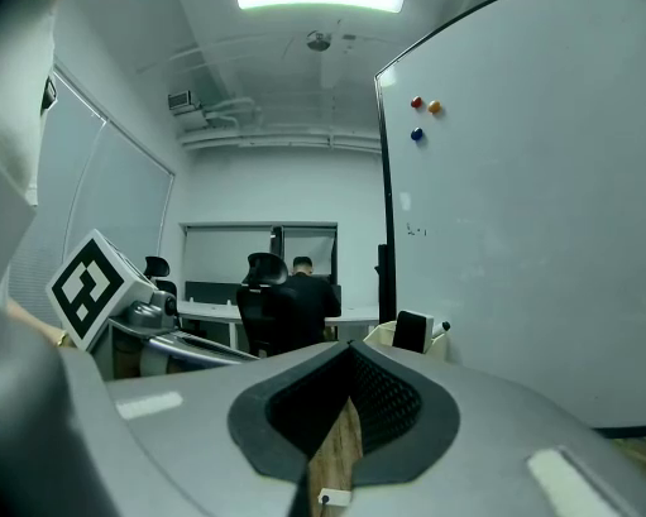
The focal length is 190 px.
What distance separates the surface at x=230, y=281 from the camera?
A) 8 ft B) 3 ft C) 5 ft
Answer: A) 8 ft
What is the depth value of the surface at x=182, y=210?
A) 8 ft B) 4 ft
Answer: A) 8 ft
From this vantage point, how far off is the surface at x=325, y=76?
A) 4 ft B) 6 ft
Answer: B) 6 ft
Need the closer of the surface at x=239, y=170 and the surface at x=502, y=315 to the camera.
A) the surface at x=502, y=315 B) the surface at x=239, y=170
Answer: A) the surface at x=502, y=315
